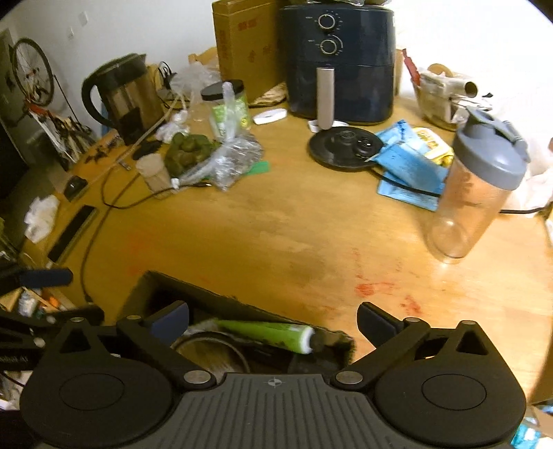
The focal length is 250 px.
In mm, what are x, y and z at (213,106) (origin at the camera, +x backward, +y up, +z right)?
(-453, 266, -121)

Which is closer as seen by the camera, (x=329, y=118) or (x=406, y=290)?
(x=406, y=290)

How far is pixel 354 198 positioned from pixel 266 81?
1.356 ft

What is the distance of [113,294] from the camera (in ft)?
1.116

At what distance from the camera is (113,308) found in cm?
32.6

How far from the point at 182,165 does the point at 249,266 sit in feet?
0.845

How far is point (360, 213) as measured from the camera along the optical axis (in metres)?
0.366

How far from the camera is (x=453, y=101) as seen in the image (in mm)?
399

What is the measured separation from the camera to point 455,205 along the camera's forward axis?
244 millimetres

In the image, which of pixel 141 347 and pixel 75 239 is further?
pixel 75 239

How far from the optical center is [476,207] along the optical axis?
0.689 ft

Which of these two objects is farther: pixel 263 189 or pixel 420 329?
pixel 263 189

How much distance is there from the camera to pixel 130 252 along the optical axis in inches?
15.04

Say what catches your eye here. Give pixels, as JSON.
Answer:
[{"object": "box", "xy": [207, 294]}, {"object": "green tube", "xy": [266, 333]}]

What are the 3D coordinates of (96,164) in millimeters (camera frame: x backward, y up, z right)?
(-604, 228, -522)

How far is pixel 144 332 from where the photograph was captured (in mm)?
74

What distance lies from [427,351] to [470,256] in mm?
318

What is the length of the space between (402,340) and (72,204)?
720 mm
